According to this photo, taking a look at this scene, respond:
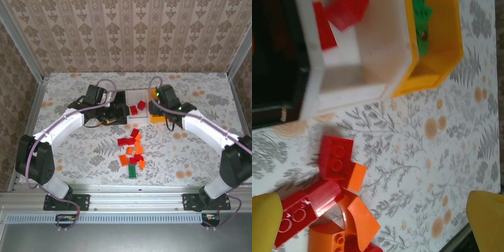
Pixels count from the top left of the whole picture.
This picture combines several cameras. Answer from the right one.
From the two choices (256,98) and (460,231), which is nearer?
(256,98)

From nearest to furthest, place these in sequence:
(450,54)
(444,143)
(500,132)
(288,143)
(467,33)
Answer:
(288,143) < (450,54) < (444,143) < (467,33) < (500,132)

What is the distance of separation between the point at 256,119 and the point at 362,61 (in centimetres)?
15.9

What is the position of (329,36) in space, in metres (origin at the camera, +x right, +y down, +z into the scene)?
(-0.052, -0.096, 0.216)

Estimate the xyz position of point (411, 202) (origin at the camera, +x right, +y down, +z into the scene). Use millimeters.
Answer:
(59, 134, 357)

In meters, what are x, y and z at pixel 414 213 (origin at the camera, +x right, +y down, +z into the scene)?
(0.066, 0.156, 0.364)

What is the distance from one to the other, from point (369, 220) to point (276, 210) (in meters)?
0.18

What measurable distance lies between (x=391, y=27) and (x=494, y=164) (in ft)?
1.79

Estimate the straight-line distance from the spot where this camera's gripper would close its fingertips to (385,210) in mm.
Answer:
242

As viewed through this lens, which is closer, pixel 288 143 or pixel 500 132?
pixel 288 143

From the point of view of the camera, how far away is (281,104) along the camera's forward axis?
16.9 cm

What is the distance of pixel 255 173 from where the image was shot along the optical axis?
195mm

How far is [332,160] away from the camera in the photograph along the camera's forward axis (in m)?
0.23

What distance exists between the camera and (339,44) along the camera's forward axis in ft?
0.83

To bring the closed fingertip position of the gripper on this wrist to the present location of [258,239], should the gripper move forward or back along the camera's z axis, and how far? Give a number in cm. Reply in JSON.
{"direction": "back", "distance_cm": 1.9}

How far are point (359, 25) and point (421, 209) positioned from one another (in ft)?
1.05

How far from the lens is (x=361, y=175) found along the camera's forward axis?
0.24m

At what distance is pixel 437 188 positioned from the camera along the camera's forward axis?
0.41 metres

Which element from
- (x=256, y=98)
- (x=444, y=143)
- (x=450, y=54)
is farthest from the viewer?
(x=444, y=143)

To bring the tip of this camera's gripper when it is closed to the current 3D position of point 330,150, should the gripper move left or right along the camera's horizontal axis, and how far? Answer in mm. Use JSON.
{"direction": "left", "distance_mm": 50}

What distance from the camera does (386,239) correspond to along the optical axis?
31.7 cm

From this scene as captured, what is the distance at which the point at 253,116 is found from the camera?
0.523ft

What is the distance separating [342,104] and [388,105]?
11.3cm

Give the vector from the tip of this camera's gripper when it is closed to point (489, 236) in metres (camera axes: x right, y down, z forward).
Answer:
(0.044, 0.008, -0.015)

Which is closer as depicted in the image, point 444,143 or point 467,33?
point 444,143

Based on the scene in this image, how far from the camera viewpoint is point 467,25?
1.565ft

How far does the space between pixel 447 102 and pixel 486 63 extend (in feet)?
0.75
